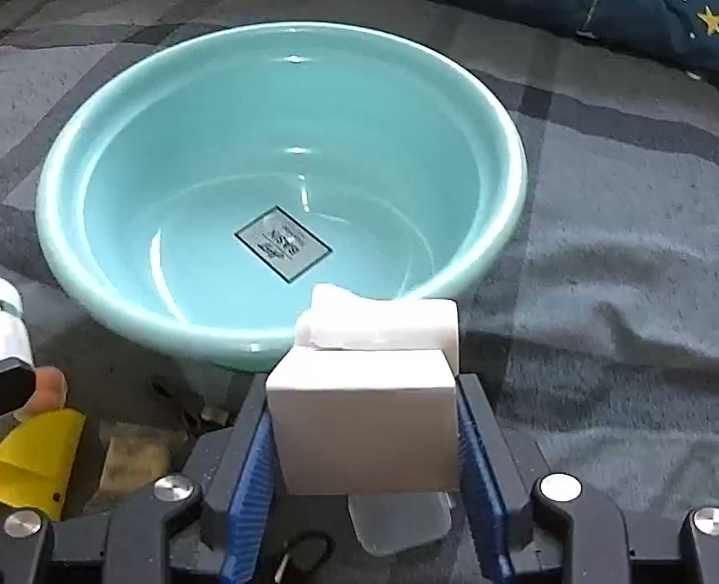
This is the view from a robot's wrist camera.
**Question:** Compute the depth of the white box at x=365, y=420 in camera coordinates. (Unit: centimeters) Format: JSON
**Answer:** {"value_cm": 10.5}

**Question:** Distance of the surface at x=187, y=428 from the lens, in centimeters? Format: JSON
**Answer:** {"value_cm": 26.0}

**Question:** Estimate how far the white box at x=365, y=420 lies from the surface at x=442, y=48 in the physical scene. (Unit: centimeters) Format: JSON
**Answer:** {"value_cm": 48.7}

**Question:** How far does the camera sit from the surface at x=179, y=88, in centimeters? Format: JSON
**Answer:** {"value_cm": 33.4}

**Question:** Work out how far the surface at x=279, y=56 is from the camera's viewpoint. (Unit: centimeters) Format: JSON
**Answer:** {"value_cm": 35.1}

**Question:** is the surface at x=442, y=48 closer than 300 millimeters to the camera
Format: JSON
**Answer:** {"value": false}

